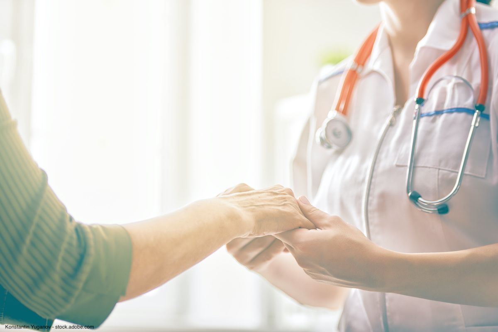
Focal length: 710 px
Q1. Which one's further back, the orange stethoscope tubing at [354, 72] or the stethoscope metal tubing at [463, 163]?
A1. That's the orange stethoscope tubing.

Q2. For a 1 in opening, is the stethoscope metal tubing at [463, 163] narrow enough?
A2. No

Q3. Is the width of the stethoscope chest piece at [334, 132] above 4 in?
A3. No

Q4. The stethoscope chest piece at [334, 132] and the orange stethoscope tubing at [354, 72]: distance, in inches?
A4. Around 3.8 in.

Q5. Depth to the stethoscope chest piece at [334, 132], please. I need it in inches.
A5. Around 36.9 in.

